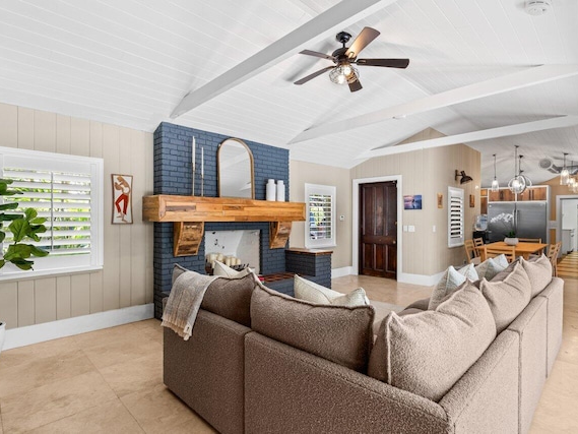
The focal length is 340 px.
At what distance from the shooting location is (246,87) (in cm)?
405

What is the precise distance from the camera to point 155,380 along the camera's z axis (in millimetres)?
2666

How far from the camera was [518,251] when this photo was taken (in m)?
5.53

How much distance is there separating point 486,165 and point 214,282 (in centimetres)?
974

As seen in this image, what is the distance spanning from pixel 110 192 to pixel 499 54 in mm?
4325

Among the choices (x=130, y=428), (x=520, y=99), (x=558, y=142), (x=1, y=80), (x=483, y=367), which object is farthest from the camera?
(x=558, y=142)

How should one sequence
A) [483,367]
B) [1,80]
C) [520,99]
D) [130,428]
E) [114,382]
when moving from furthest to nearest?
[520,99] → [1,80] → [114,382] → [130,428] → [483,367]

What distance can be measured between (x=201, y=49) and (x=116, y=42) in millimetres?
745

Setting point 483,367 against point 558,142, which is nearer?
point 483,367

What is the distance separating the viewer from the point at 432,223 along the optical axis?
6.24 meters

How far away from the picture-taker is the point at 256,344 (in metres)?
1.61

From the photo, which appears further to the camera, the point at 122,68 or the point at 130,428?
the point at 122,68

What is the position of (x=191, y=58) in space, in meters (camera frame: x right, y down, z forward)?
(-0.98, -1.60, 3.43)

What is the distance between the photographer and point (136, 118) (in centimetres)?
404

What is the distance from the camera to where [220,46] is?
132 inches

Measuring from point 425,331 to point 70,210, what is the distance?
3851 millimetres

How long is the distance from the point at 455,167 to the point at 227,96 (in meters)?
5.25

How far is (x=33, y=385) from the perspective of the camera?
2649 mm

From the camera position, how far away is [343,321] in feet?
4.40

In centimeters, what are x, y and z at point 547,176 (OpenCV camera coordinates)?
(783, -123, 996)

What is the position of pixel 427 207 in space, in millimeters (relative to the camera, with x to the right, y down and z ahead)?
(2602, -170, 6250)

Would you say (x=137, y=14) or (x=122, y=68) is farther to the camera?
(x=122, y=68)

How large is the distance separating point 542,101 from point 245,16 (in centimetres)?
374
